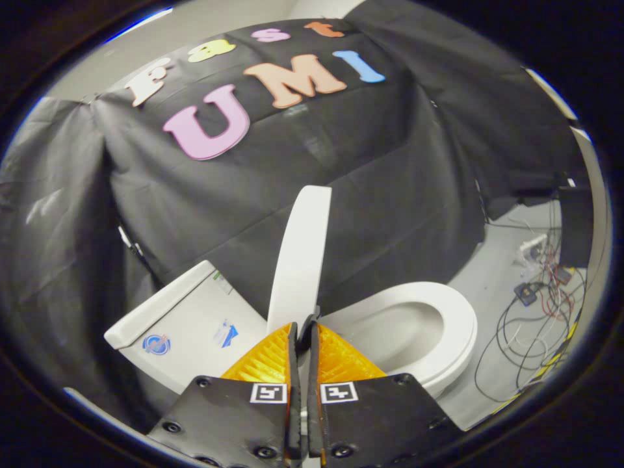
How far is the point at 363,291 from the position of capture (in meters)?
0.78

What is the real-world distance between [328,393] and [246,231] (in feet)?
2.19

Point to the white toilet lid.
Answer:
(301, 253)

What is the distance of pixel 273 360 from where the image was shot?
9.2 centimetres

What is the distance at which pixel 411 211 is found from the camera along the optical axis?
2.586ft

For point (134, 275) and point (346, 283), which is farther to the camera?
point (346, 283)

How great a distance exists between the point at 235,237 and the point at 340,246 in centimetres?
36.0

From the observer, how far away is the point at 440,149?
79.4 centimetres

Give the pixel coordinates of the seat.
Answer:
[458,325]

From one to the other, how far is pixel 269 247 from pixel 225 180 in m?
0.30

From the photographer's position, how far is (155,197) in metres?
0.60

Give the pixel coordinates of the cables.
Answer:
[529,325]

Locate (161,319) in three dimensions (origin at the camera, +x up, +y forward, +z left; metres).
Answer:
(-0.153, 0.248, 0.238)

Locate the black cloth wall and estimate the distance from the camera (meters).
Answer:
[353,175], 0.727 meters

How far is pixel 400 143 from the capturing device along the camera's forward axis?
29.54 inches

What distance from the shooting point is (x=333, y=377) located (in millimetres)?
78

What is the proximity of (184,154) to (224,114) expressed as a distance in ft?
0.72

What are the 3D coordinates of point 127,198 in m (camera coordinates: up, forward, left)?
(0.163, 0.560, 0.683)

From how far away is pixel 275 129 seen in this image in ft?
2.13

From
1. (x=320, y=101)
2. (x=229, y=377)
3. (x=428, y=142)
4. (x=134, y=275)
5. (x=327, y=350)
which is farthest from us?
(x=428, y=142)

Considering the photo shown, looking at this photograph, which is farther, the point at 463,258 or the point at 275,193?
the point at 463,258
